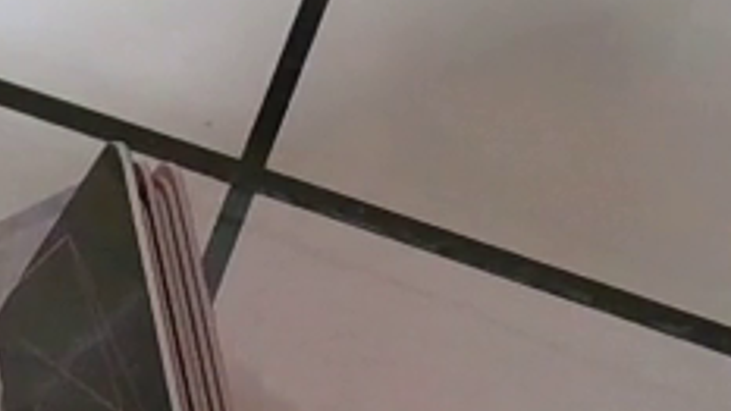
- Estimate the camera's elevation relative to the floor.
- Approximately 0.178 m.
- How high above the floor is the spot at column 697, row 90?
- Approximately 0.000 m.
